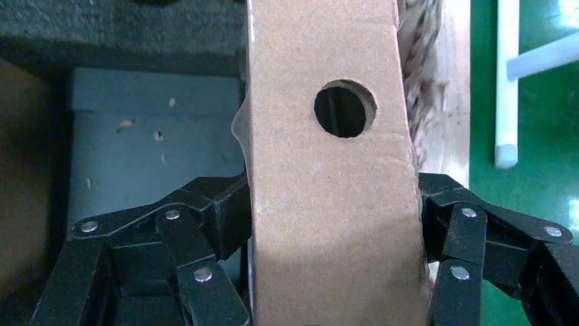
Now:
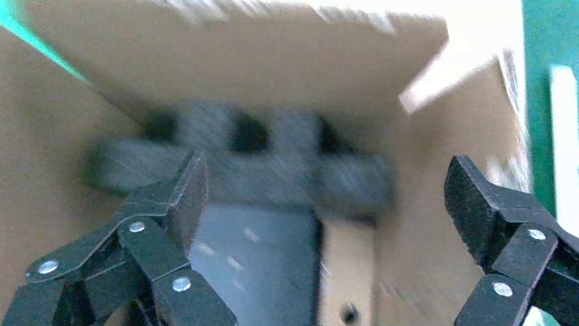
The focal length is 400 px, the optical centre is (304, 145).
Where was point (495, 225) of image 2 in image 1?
on the gripper
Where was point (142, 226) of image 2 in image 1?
on the gripper
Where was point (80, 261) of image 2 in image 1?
on the gripper
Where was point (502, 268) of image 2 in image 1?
on the gripper
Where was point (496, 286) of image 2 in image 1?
on the gripper
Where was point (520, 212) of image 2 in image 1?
on the gripper
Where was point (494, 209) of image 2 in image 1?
on the gripper
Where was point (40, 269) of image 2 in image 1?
on the gripper
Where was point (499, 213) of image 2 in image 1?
on the gripper
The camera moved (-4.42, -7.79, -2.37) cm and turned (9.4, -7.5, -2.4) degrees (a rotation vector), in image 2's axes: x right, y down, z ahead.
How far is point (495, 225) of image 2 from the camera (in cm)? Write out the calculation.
Same point in image 1: it moves with the camera, so can't triangulate
Depth ≈ 11.6 cm
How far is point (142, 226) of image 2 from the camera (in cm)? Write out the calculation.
Same point in image 1: it moves with the camera, so can't triangulate
Depth ≈ 10.4 cm
